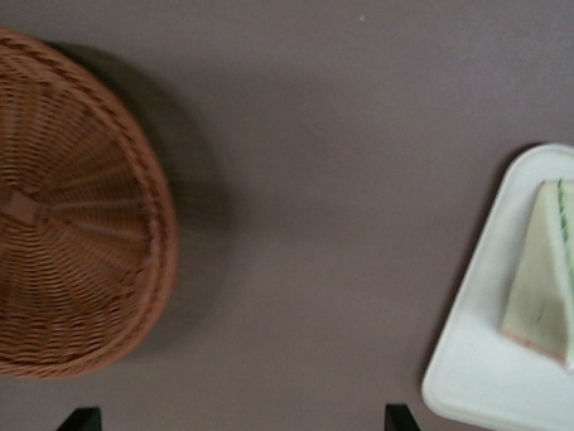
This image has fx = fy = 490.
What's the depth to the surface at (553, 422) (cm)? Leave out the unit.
44.3
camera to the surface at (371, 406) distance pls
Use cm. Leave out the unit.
46.6
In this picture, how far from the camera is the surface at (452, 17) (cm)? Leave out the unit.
35.4
